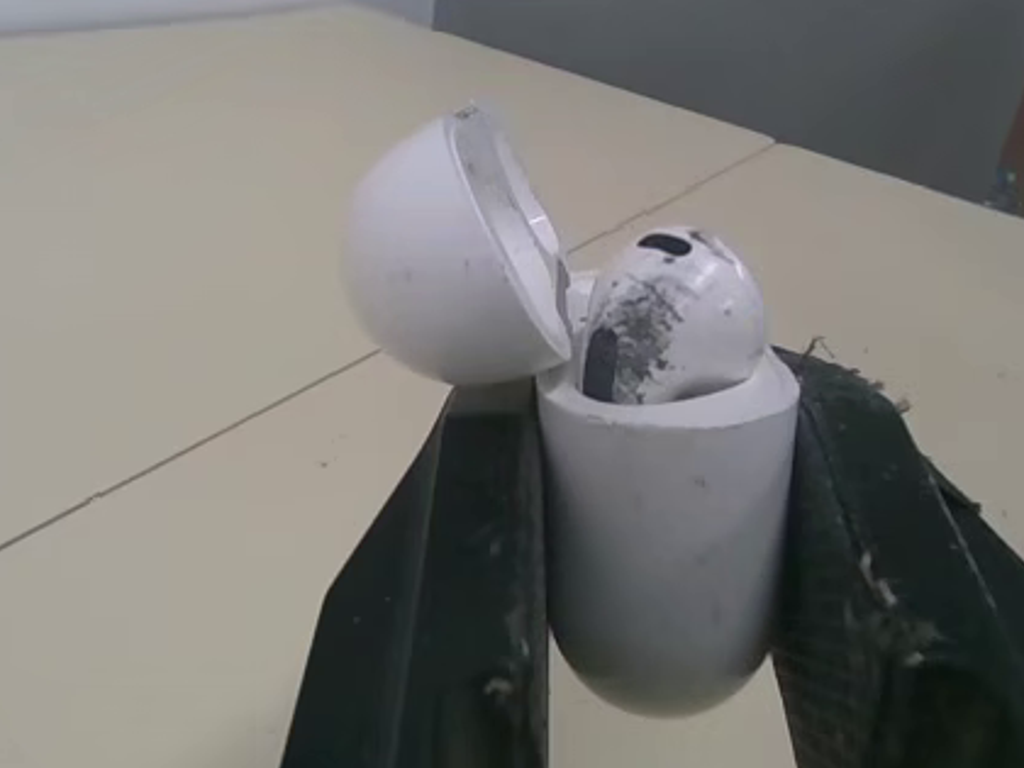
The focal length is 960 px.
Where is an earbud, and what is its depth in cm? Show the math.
Position in the image: (679, 318)
Edges: (588, 315), (764, 315)
Size in the image = 764 - 588 = 176 px
Physical size ≈ 1.4 cm
Depth = focal length · physical size / size in the image = 960 · 1.4 / 176 = 7.6 cm
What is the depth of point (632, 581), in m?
0.071
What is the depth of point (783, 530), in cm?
7.2
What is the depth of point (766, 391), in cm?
7.1
